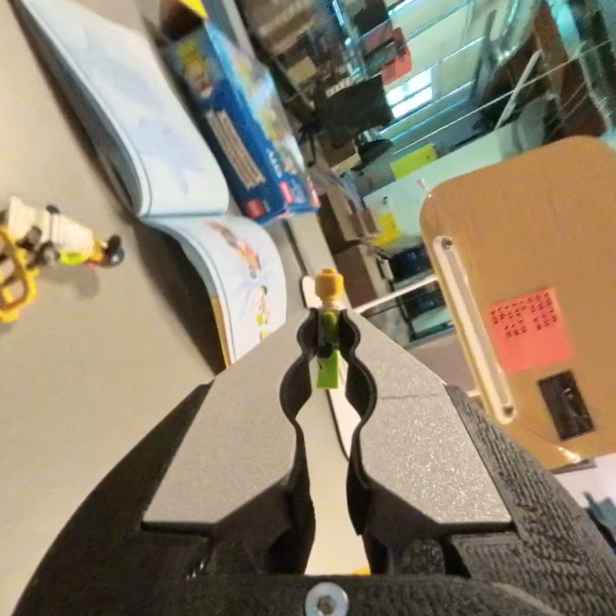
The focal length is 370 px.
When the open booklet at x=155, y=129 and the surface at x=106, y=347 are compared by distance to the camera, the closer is the surface at x=106, y=347.
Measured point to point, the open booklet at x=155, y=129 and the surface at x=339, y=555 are 33.5 centimetres apart.
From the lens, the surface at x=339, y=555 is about 28.2 centimetres away.
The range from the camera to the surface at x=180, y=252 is 25.6 centimetres.
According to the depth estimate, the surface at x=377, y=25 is 414.0 centimetres from the camera.
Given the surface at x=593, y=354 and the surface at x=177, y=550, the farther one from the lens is the surface at x=593, y=354.
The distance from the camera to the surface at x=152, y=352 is 20.0 centimetres.
